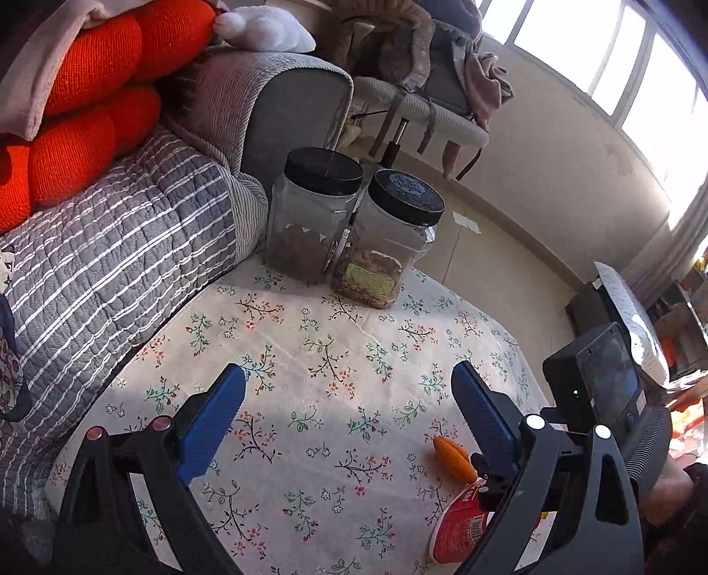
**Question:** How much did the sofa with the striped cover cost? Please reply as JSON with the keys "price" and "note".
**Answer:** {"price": null, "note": "The photo can't show what the sofa cost."}

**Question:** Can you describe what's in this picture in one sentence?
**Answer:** A gripper with dark fingers reaches over a table with a floral cloth, where there are two clear jars with black lids, an orange object and a red container, with a striped sofa and a chair piled with clothes or fabric behind.

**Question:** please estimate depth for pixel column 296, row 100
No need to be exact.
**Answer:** 11 inches

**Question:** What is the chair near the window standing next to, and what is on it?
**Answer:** The chair is next to the wall, with clothes or fabric piled on it.

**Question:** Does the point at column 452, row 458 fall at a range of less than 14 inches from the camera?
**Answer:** yes

